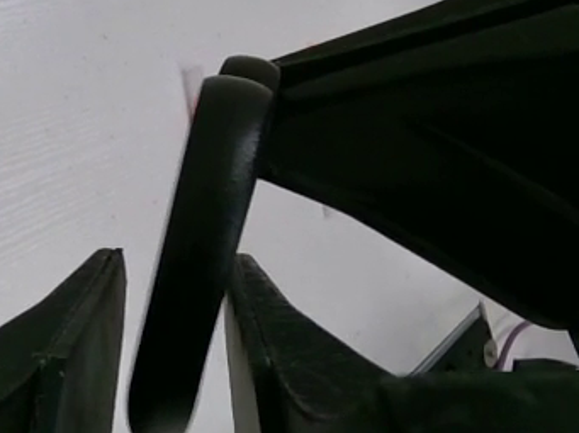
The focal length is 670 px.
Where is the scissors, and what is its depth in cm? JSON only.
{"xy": [191, 267], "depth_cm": 10.8}
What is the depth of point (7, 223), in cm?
37.6
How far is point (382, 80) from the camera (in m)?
0.112
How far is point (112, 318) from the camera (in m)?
0.127
